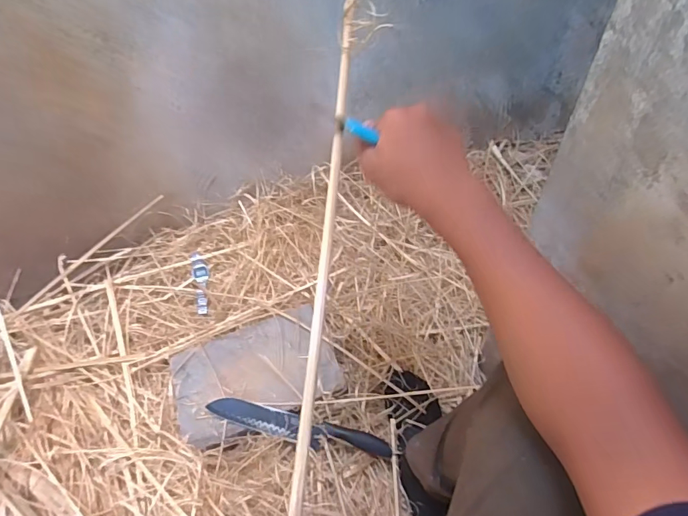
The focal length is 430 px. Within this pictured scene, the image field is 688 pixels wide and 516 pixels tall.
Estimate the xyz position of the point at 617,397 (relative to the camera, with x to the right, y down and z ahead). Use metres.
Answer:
(0.170, 0.087, 0.271)

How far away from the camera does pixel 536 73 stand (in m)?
1.162

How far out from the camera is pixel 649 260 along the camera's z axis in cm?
44.1

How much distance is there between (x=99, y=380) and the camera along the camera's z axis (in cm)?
81.0

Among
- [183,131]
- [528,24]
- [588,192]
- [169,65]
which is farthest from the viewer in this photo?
[528,24]

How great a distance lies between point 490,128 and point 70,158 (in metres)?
1.032

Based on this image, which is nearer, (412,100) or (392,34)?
(392,34)

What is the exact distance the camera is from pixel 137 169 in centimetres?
91.3

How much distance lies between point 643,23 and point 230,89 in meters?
0.704

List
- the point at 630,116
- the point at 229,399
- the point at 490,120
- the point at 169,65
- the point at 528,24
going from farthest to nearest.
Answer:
1. the point at 490,120
2. the point at 528,24
3. the point at 169,65
4. the point at 229,399
5. the point at 630,116

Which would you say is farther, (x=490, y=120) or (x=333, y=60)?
(x=490, y=120)

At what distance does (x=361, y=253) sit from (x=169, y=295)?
0.415m

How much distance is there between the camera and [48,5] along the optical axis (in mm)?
665

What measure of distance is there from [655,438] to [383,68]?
2.976ft

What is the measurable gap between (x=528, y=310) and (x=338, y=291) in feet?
2.025

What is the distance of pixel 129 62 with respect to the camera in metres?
0.763

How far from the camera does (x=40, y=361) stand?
0.834 m

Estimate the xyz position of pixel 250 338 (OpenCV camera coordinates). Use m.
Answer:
(-0.170, 0.145, 0.786)

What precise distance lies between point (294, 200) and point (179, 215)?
267mm

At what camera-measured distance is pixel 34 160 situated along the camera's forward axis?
81.2 cm

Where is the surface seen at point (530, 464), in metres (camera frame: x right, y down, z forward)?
(0.145, 0.160, 0.338)

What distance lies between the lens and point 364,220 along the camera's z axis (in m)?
1.022
